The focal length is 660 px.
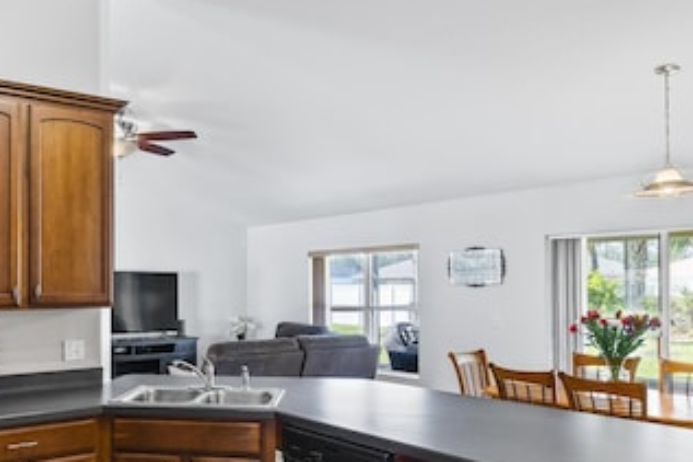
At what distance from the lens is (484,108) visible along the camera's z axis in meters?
5.22

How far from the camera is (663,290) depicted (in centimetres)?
596

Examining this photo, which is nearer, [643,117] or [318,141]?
[643,117]

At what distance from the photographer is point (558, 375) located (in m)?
3.98

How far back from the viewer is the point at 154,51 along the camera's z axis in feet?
16.1

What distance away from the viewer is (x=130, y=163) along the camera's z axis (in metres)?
8.15

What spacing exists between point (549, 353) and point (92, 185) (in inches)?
185

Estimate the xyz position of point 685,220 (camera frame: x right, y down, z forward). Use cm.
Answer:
(258, -6, 577)

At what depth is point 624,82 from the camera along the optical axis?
4.61 meters

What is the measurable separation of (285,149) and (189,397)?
3763 mm

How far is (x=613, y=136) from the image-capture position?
211 inches

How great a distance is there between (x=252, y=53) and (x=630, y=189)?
3.33 metres

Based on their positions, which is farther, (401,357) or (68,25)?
(401,357)

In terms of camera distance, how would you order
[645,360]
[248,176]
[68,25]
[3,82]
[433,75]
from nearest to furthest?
1. [3,82]
2. [68,25]
3. [433,75]
4. [645,360]
5. [248,176]

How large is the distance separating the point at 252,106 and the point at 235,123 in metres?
0.52

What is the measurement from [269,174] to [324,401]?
15.5 feet

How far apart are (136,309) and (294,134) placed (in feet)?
11.1

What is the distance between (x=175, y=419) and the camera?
111 inches

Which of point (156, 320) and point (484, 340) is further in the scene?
point (156, 320)

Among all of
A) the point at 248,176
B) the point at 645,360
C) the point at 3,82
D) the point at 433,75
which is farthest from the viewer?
the point at 248,176

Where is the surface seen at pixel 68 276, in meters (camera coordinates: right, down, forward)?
(-1.37, 0.22, 3.08)

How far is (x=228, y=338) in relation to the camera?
9.06m

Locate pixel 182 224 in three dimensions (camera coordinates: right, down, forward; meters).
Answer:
(-2.24, -0.09, 8.78)
